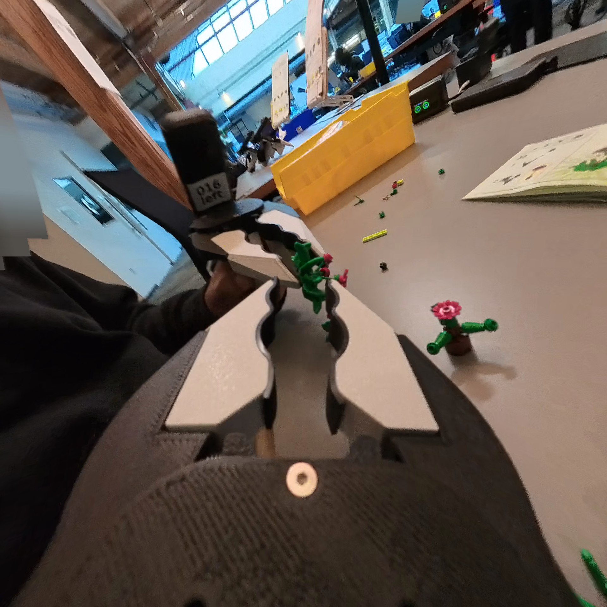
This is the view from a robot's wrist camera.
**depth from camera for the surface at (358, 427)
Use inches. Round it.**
3 inches.

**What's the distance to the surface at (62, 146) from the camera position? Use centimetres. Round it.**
Depth: 412 centimetres.

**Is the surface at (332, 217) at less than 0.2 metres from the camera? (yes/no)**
no

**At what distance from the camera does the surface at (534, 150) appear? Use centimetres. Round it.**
It's about 28 centimetres away.

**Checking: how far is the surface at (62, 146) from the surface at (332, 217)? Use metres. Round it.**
Roughly 5.88 metres.

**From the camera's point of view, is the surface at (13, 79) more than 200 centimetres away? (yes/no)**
yes

